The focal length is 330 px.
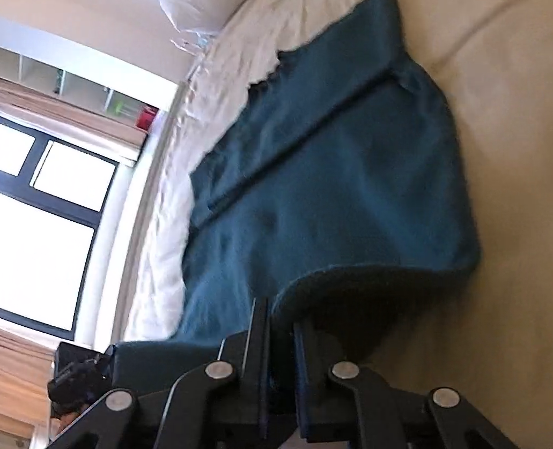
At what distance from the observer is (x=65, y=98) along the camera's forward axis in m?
2.146

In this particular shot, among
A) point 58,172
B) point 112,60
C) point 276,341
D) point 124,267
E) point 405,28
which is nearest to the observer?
point 276,341

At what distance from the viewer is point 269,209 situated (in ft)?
1.165

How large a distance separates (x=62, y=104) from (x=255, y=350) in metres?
2.832

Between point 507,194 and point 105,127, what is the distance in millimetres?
2713

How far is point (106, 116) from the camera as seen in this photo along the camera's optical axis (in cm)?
230.7

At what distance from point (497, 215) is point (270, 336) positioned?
13.4 centimetres

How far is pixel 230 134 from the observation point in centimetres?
54.0

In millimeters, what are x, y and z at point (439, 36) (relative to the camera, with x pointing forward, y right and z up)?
(217, 135, 156)

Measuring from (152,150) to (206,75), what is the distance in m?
1.020

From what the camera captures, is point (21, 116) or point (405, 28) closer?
point (405, 28)

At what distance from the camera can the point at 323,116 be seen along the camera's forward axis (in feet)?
0.988

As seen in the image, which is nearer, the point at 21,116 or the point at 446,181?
the point at 446,181

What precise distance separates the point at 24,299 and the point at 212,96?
2.051 metres

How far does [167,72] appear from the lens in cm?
199.6

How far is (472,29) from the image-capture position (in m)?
0.188

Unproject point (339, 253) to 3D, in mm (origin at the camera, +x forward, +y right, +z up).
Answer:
(240, 47, -22)

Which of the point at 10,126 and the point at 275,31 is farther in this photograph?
the point at 10,126

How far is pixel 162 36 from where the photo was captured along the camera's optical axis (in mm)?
2016

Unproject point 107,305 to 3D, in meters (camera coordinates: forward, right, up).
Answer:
(1.576, -0.908, -0.437)

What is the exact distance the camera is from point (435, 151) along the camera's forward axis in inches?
7.51

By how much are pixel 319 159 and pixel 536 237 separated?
21.1 centimetres

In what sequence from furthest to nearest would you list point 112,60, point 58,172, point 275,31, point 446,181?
point 58,172 > point 112,60 > point 275,31 > point 446,181
